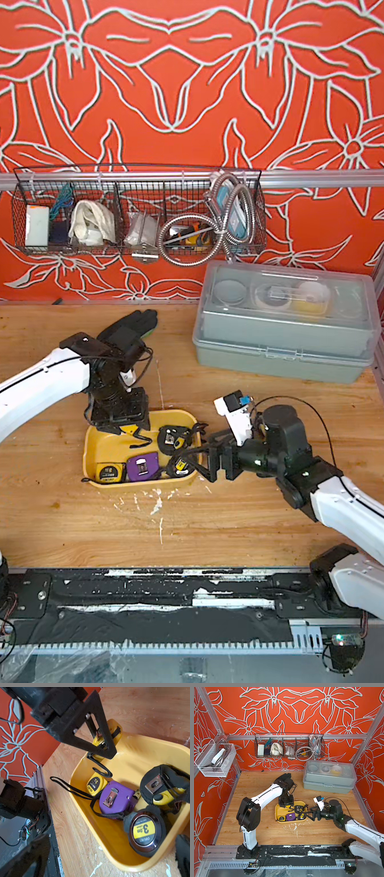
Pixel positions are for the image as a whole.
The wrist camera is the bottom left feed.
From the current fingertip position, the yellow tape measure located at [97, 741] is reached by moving 1 in left, 1 in up and 6 in forward.
